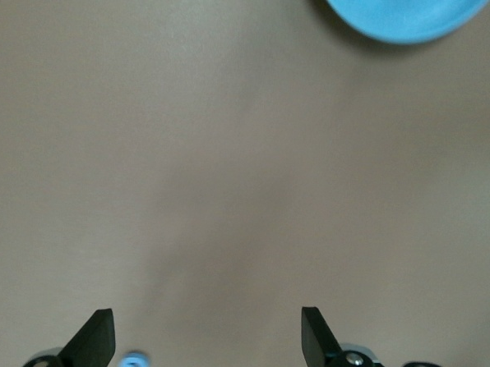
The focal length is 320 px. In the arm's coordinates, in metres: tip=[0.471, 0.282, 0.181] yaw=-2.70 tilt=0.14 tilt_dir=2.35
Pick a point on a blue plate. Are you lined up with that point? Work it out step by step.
Blue plate: at (388, 20)
Where the gripper would land: (208, 211)
Error right in the picture ≈ 0.175 m
Error up in the picture ≈ 0.185 m
Picture right, in the arm's axes = (cos(yaw), sin(yaw)) = (cos(-2.70), sin(-2.70)) = (-0.904, -0.427)
Picture up, in the arm's axes = (-sin(yaw), cos(yaw)) = (0.427, -0.904)
Move = error right · picture right + error up · picture up = 0.175 · (-0.904, -0.427) + 0.185 · (0.427, -0.904) = (-0.079, -0.242) m
Target = tip + move = (0.471, 0.282) + (-0.079, -0.242) = (0.392, 0.040) m
Length of the move = √((-0.079)² + (-0.242)²) = 0.255 m
Lined up (within 0.02 m)? 0.255 ≥ 0.02, so no
